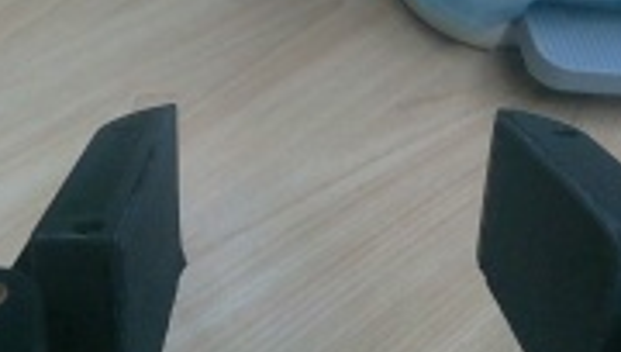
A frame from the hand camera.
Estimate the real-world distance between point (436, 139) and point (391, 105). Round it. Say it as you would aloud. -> two centimetres
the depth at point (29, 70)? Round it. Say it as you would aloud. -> twenty-eight centimetres
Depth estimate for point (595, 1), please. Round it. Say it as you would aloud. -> twenty-nine centimetres
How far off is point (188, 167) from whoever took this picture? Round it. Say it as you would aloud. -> twenty-seven centimetres
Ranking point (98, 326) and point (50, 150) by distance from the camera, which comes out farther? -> point (50, 150)
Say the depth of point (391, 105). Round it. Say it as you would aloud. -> thirty centimetres
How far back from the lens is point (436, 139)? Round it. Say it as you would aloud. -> twenty-nine centimetres
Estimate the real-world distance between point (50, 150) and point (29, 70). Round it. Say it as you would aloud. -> four centimetres
